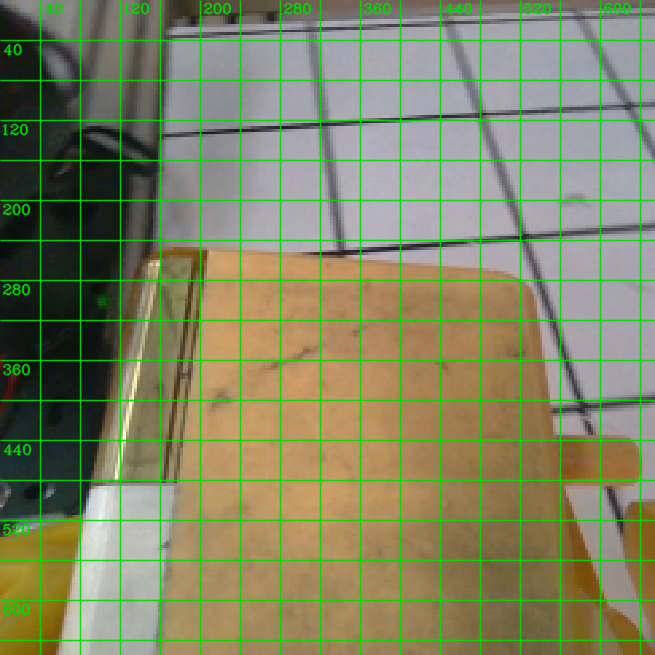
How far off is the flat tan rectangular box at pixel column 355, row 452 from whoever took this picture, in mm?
71 mm or so.
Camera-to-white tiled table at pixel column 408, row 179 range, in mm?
Depth: 312 mm.
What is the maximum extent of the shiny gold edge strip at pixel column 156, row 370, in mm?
I'd say 33 mm.
